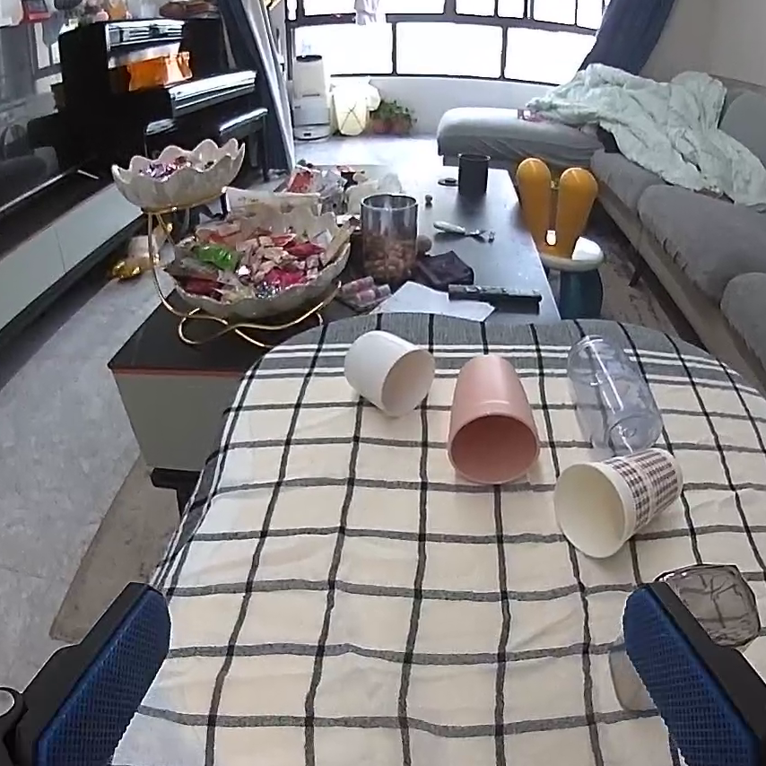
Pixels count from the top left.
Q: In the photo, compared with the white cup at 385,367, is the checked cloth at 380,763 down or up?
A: Down.
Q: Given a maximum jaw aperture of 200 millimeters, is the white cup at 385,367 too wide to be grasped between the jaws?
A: No.
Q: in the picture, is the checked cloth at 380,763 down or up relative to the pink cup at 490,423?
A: Down.
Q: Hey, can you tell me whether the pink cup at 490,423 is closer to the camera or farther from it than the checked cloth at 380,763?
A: Farther.
